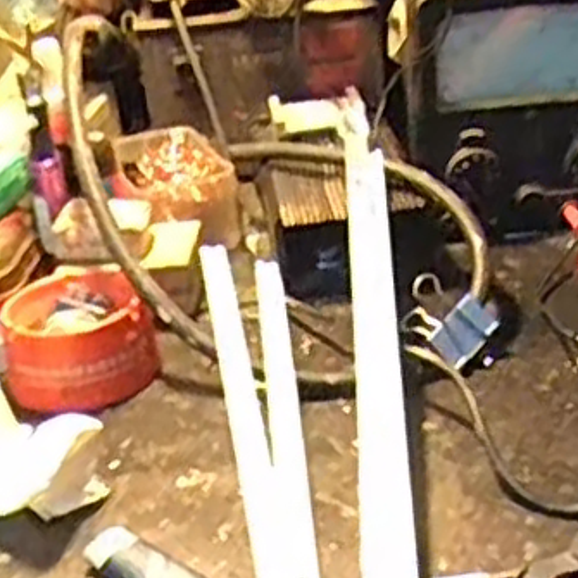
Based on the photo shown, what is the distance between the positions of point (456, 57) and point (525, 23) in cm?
5.1

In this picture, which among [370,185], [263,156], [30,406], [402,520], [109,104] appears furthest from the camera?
[109,104]

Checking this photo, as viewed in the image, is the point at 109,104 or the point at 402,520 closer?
the point at 402,520

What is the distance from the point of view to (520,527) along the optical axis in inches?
19.13

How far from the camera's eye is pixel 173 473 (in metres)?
0.55

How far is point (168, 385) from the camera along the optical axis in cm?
63.4

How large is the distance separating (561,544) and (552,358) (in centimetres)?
16.3

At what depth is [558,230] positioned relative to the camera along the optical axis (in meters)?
0.75

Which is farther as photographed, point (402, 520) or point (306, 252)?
point (306, 252)

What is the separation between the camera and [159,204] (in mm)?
748

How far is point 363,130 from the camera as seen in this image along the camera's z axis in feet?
2.44

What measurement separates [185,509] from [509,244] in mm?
334

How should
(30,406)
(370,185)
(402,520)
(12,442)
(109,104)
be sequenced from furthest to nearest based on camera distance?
(109,104)
(370,185)
(30,406)
(12,442)
(402,520)

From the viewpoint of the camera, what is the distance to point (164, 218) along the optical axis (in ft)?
2.44

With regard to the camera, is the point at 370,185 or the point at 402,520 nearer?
the point at 402,520

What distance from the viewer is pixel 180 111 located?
85.3 cm

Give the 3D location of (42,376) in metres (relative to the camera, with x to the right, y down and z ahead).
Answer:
(-0.137, 0.049, 0.612)

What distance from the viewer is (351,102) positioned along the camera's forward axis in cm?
80.7

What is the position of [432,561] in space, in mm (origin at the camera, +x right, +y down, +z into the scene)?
(64, 121, 471)

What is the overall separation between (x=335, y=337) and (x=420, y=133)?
0.18m

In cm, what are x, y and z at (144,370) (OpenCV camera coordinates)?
(-8.3, 4.7, 62.8)

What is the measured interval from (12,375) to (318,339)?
0.18 meters

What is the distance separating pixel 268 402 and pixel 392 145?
0.28 metres
